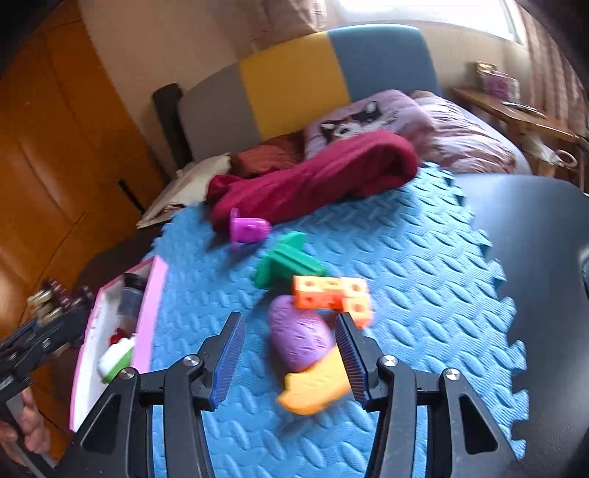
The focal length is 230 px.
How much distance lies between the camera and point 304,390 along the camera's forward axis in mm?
136

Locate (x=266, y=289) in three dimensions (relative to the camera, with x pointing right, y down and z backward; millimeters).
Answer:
(-25, 35, -244)

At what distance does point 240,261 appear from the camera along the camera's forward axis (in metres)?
0.288

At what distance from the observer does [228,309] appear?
0.793ft

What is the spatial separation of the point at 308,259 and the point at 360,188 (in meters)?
0.136

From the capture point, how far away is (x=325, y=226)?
11.03 inches

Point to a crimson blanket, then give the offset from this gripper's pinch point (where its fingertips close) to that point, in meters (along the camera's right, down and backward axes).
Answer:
(316, 177), offset (0.034, -0.141, -0.154)

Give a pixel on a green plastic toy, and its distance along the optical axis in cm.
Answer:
(287, 263), 20.9 cm

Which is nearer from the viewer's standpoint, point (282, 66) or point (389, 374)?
point (389, 374)

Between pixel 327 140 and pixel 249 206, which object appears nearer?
pixel 249 206

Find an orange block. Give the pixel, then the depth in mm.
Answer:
(331, 298), 180 mm

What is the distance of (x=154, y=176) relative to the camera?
1239 millimetres

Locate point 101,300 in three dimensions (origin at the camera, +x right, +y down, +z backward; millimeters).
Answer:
(-375, 88, -331)

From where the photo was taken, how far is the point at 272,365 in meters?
0.183

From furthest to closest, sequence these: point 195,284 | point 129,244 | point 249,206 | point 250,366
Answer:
point 129,244, point 249,206, point 195,284, point 250,366

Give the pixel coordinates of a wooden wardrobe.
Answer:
[55, 166]

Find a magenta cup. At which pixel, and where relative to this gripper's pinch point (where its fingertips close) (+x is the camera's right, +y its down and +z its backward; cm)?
[246,228], offset (-5.4, -7.2, -14.7)

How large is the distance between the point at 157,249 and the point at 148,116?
124.7 cm

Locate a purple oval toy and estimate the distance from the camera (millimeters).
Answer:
[297, 340], 162 millimeters

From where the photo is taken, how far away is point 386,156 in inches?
9.03

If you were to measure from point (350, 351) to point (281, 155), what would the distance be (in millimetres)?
639

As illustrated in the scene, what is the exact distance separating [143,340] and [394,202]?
366mm

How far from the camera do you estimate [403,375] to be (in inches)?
2.50
